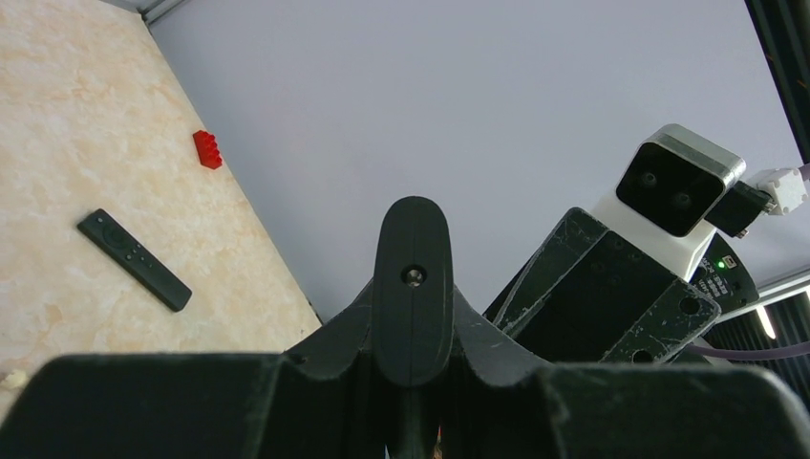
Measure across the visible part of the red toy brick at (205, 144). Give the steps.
Actual size ~ 7.3 cm
Edges: (201, 130), (214, 169)
Apparent size = sqrt((214 - 201)**2 + (169 - 130)**2) = 41 px
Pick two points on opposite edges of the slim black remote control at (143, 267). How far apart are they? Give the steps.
Actual size ~ 15.0 cm
Edges: (87, 216), (185, 304)
Apparent size = sqrt((185 - 87)**2 + (304 - 216)**2) = 132 px
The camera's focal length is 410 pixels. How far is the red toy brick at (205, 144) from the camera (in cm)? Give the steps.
Distance = focal length * actual size / apparent size = 410 * 7.3 / 41 = 73.0 cm
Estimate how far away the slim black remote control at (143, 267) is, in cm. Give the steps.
Distance = focal length * actual size / apparent size = 410 * 15.0 / 132 = 46.6 cm
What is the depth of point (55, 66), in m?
0.53
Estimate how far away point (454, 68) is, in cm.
76.4
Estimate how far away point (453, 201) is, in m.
0.82
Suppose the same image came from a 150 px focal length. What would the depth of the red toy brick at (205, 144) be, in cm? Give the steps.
Distance = focal length * actual size / apparent size = 150 * 7.3 / 41 = 26.7 cm
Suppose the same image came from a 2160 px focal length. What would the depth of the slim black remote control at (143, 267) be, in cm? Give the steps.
Distance = focal length * actual size / apparent size = 2160 * 15.0 / 132 = 245.5 cm
